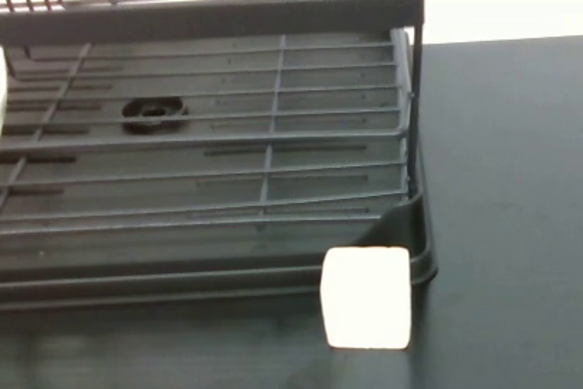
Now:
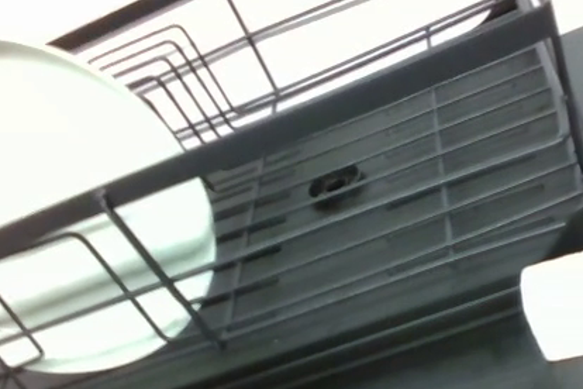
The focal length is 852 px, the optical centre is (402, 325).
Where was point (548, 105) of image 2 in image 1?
[391, 102]
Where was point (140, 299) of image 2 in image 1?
out of view
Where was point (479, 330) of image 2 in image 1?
[269, 298]
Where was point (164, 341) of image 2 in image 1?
out of view
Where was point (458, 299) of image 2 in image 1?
[255, 262]
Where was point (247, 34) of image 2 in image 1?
out of view
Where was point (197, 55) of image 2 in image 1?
out of view
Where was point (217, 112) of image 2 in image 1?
out of view
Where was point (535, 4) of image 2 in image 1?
out of view
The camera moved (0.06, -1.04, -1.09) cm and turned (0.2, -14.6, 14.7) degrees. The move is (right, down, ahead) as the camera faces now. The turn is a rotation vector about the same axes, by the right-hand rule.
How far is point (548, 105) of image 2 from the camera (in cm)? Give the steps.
Match in image 1: (391, 102)
Lens distortion: small
Without the rotation = (391, 102) rotated by (-0.2, 14.6, -14.7) degrees = (552, 83)
Shift in y = 83 − 105 = -22 px
Pixels from centre = 83 − 325 = -242 px
Depth = (focal length × move down − pixels from centre × move ahead) ÷ shift = (852 × (-1.04) − (-242) × (-1.09)) ÷ (-22) = (-886.08 − 263.78) ÷ (-22) = -1149.86 ÷ (-22) = 52.3 cm
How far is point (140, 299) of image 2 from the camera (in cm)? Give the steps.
Match in image 1: out of view, so can't triangulate
Estimated depth ≈ 43.9 cm
